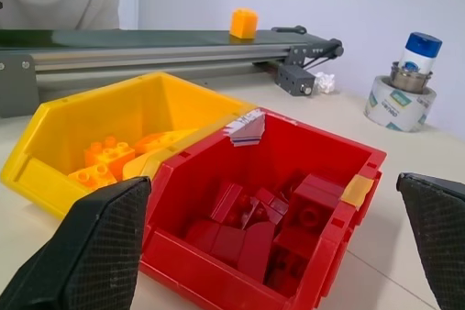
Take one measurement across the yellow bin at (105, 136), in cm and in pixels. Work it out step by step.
Real size ≈ 18.7 cm
Endpoints: (3, 182), (210, 90)
Apparent size = √((210 − 3)² + (182 − 90)²) = 227 px
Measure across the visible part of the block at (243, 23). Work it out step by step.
Real size ≈ 4.1 cm
Endpoints: (232, 22), (256, 25)
Apparent size = √((256 − 232)² + (25 − 22)²) = 24 px
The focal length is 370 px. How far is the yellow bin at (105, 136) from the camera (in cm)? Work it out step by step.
Distance = focal length × real size ÷ apparent size = 370 × 18.7 ÷ 227 = 30.5 cm
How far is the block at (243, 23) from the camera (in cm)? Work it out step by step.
Distance = focal length × real size ÷ apparent size = 370 × 4.1 ÷ 24 = 63.2 cm
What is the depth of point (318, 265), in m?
0.18
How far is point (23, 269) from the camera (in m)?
0.06
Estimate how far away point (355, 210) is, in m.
0.21
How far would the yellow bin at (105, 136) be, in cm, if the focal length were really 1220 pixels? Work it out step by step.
Distance = focal length × real size ÷ apparent size = 1220 × 18.7 ÷ 227 = 100.5 cm
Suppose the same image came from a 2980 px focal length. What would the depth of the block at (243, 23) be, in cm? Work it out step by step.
Distance = focal length × real size ÷ apparent size = 2980 × 4.1 ÷ 24 = 509.1 cm
